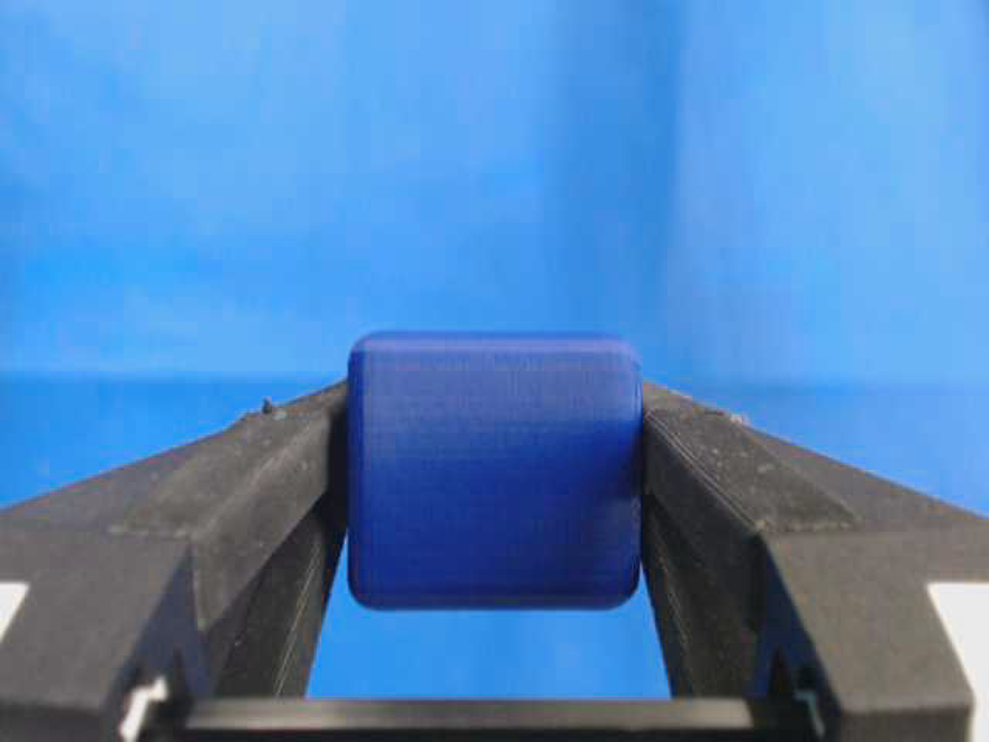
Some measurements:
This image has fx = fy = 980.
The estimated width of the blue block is four centimetres.
